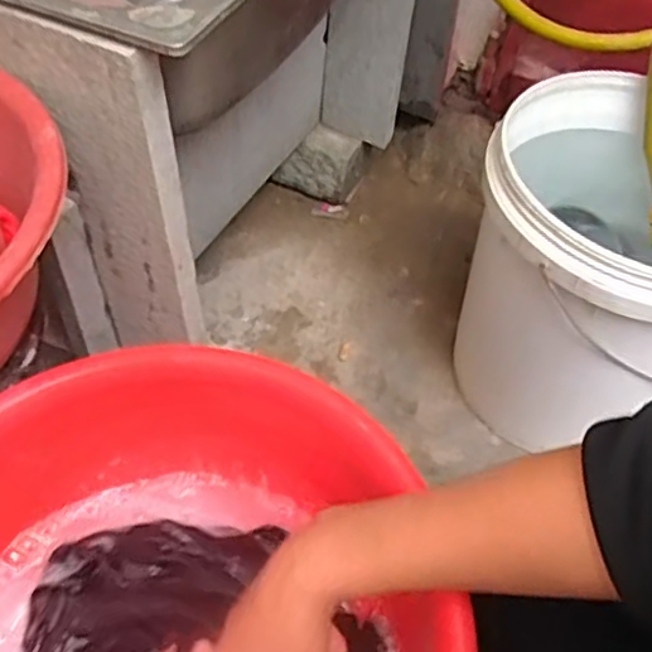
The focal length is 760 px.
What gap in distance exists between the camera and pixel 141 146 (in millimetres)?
590

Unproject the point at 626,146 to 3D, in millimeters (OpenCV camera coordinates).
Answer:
(364, -217, 906)

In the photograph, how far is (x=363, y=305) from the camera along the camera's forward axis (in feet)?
3.556

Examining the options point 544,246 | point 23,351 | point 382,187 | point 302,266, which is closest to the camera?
point 23,351

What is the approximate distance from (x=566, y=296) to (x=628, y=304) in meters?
0.057

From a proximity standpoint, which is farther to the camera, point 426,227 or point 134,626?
point 426,227

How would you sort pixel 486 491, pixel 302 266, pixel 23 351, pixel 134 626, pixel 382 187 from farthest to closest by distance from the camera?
1. pixel 382 187
2. pixel 302 266
3. pixel 23 351
4. pixel 134 626
5. pixel 486 491

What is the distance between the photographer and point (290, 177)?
1.202 m

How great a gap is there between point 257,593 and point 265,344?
0.636 metres

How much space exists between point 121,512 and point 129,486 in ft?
0.068

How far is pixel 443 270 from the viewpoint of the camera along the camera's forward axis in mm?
1156

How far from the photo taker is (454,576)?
385 millimetres

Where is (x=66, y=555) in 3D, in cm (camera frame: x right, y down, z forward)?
(-18.6, 16.4, 56.2)

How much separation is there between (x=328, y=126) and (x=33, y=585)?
80.4cm

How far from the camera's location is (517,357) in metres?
0.944

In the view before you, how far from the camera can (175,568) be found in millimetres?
554

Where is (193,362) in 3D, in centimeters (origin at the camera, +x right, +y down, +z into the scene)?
(-9.0, 2.4, 52.7)

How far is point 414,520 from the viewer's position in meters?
0.393

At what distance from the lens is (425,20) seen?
3.757 feet

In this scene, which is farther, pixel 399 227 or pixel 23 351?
pixel 399 227

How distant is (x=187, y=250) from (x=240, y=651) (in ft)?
1.264

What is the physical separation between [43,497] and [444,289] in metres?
0.702
